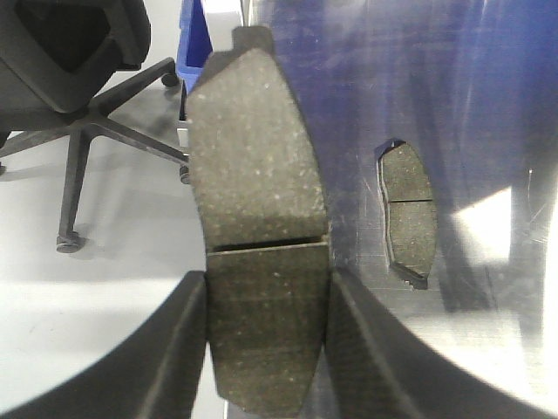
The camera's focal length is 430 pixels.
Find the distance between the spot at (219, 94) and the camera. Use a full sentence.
The distance from the camera to the spot at (219, 94) is 108 millimeters.

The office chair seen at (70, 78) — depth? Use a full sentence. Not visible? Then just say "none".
From the viewpoint of this photo, the office chair seen at (70, 78) is 749 millimeters away.

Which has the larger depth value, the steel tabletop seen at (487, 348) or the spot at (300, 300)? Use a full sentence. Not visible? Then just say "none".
Of the steel tabletop seen at (487, 348) and the spot at (300, 300), the one farther from the camera is the steel tabletop seen at (487, 348).

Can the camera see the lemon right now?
No

